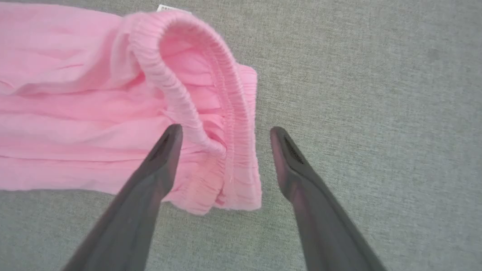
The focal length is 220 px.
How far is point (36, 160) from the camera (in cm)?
14.6
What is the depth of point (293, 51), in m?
0.153
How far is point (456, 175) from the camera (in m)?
0.133
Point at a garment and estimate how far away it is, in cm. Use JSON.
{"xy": [63, 83], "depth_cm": 13.6}
